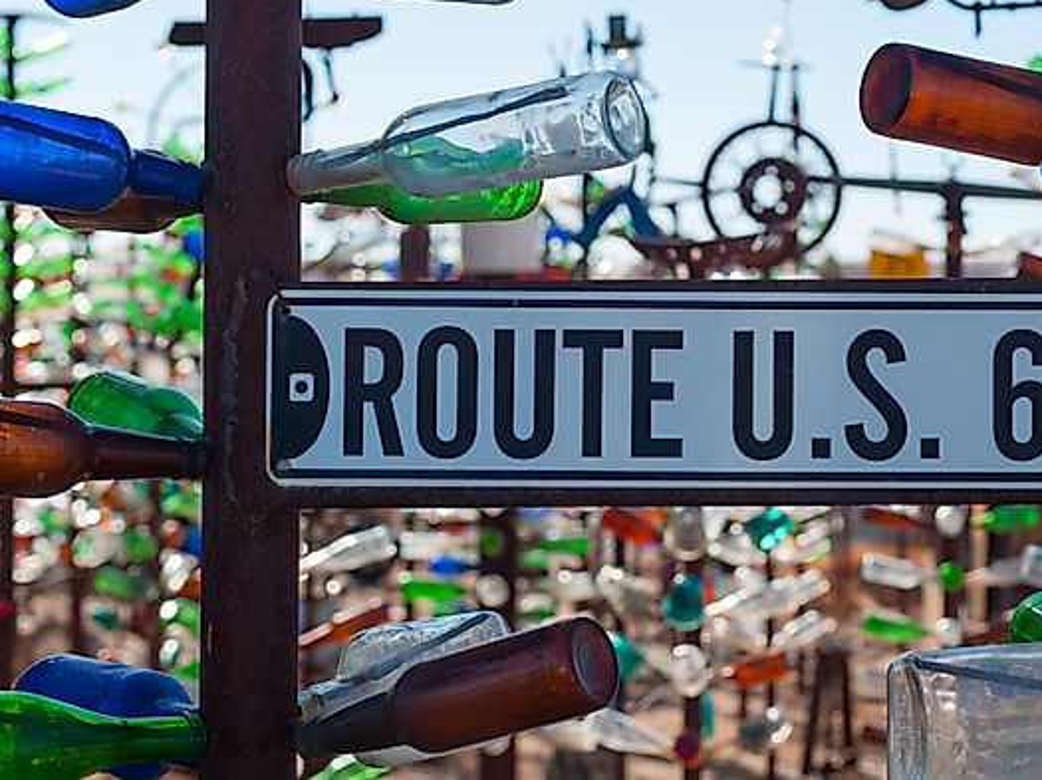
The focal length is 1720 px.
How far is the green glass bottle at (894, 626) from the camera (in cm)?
779.3
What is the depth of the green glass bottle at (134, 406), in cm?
156.8
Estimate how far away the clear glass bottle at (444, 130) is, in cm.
138.6
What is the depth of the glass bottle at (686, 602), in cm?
686.3
